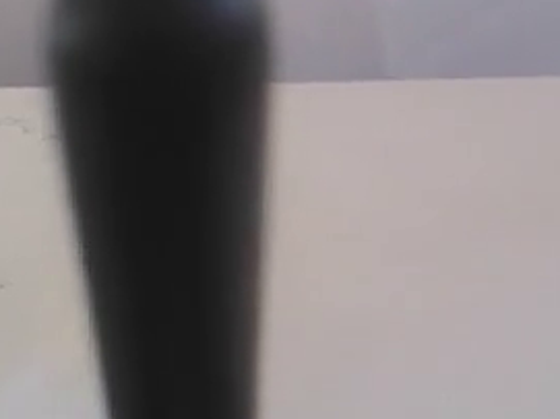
**Question:** nearer the camera? the spot at pixel (79, 337) or the spot at pixel (25, 93)
**Answer:** spot at pixel (79, 337)

**Question:** Camera-to-spot at pixel (422, 366) range, in cm? No need to be exact. Number only.
**Answer:** 38

**Question:** Judging from the image, how far is the spot at pixel (25, 93) from the spot at pixel (507, 240), in cm? No need to be exact. Number only.
**Answer:** 27

**Question:** At what distance from the camera does the spot at pixel (507, 240) appear, in cm? No need to be exact. Number only.
**Answer:** 42

**Question:** What's the depth of the spot at pixel (490, 256) in this frame, in cm? No need to be exact. Number only.
**Answer:** 41

**Question:** I'd like to know the distance between the spot at pixel (7, 244) and the spot at pixel (79, 337). (in cm) No need to be exact. Number only.
**Answer:** 8

